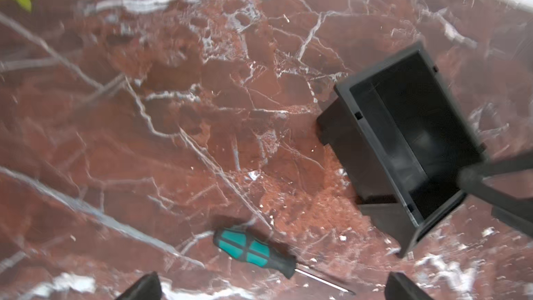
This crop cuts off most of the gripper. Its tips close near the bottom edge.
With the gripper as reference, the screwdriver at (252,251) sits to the left.
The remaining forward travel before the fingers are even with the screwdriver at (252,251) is 9.9 centimetres.
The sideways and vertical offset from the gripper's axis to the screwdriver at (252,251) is 1.8 centimetres left and 8.7 centimetres down.
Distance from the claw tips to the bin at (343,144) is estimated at 19.4 centimetres.
